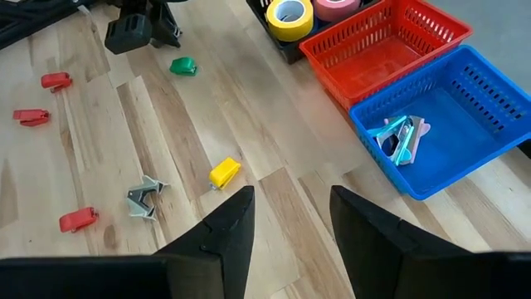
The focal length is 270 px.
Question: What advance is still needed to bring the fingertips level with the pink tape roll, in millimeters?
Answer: 303

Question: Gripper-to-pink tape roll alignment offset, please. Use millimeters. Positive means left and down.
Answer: (-67, -98)

